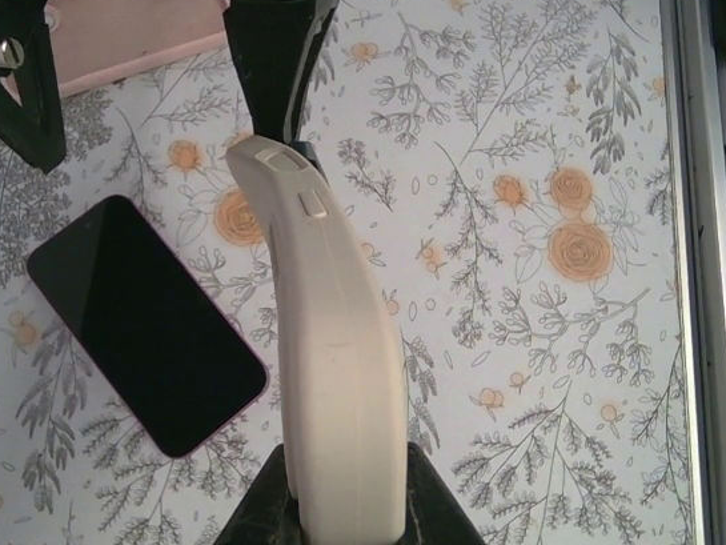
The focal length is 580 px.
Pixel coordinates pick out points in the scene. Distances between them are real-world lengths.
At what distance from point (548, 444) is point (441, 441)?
0.196 ft

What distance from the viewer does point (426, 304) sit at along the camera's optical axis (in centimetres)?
34.0

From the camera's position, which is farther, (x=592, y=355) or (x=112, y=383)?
(x=592, y=355)

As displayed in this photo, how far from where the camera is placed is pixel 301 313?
0.243 feet

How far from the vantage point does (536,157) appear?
1.217 ft

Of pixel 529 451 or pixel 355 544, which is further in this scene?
pixel 529 451

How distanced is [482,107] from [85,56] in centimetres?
25.9

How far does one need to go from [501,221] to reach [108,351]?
24.1 centimetres

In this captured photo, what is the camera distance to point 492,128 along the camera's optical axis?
374mm

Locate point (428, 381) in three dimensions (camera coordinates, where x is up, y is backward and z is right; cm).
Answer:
(-6.2, -32.9, 3.7)

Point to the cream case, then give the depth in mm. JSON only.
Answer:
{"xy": [336, 348], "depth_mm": 71}

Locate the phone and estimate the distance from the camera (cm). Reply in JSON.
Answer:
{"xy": [147, 325], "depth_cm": 31.5}

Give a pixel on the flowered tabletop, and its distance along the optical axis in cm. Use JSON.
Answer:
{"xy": [516, 389], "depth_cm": 33.2}

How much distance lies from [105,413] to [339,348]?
28.4 cm

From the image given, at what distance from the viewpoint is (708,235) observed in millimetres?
365

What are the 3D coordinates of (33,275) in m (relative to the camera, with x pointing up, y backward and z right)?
(-0.002, -0.315, -0.185)

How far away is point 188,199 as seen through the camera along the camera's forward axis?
1.131 feet

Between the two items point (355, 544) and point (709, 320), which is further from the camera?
point (709, 320)

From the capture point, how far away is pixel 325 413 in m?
0.068

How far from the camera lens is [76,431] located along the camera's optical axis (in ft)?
1.002
